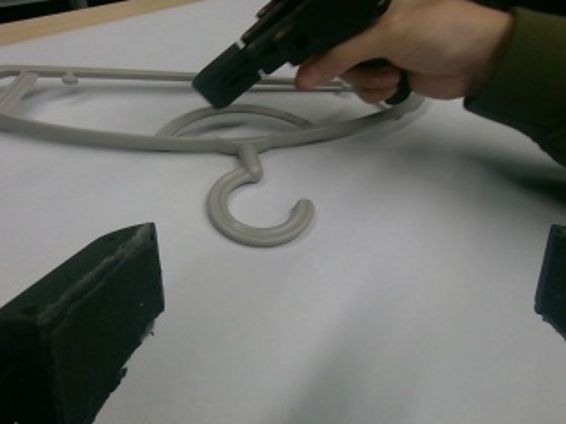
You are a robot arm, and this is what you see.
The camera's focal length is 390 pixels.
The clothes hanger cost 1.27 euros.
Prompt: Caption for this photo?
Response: A hand holds a black device over a grey hanger on a white surface.

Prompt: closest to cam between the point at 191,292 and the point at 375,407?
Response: Between the point at 191,292 and the point at 375,407, the one more in the foreground is the point at 375,407.

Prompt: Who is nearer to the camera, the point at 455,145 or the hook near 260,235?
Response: Of the point at 455,145 and the hook near 260,235, the one in front from the camera's view is the hook near 260,235.

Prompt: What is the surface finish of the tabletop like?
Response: It looks smooth and plain, with soft shadows across it.

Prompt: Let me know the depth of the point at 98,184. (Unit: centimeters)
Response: The point at 98,184 appears at a camera distance of 25.1 cm.

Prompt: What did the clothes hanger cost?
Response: The clothes hanger cost 1.27 euros.

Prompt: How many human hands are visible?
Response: One hand

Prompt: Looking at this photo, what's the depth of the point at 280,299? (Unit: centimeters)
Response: The point at 280,299 sits 20.6 cm from the camera.

